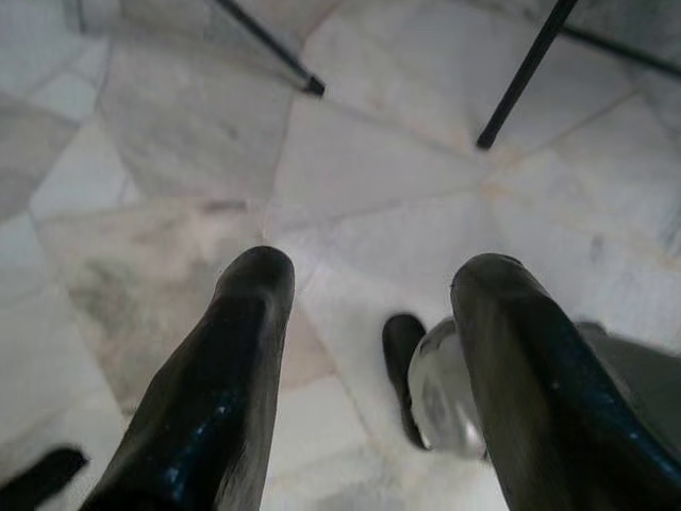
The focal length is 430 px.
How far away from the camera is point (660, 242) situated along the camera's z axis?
23.89 inches

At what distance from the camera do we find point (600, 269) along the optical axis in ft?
1.983

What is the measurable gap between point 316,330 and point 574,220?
406 millimetres

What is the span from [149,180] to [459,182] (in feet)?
1.501

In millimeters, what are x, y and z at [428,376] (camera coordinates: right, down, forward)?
(62, 78, 282)

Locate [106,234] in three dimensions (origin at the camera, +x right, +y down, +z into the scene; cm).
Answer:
(-33.4, -3.5, 62.5)

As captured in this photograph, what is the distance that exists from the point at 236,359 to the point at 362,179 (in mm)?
584

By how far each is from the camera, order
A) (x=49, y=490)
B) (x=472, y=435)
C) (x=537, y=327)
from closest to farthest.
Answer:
(x=537, y=327) < (x=472, y=435) < (x=49, y=490)

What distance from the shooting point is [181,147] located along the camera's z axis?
637 millimetres

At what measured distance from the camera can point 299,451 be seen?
581mm

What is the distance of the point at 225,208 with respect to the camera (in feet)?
2.055

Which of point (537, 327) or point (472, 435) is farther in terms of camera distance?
point (472, 435)

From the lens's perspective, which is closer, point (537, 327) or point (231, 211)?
point (537, 327)

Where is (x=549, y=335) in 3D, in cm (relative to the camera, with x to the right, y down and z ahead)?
(3.4, 1.2, 6.7)

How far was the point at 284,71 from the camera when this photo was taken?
0.640m

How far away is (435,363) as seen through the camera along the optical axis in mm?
273

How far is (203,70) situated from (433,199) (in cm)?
39.9

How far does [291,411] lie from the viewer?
58.9 centimetres

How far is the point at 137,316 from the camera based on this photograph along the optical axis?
2.006 ft

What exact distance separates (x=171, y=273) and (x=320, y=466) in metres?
0.343

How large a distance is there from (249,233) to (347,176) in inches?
6.54

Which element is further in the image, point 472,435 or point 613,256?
point 613,256

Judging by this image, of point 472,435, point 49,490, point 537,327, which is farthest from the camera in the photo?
point 49,490
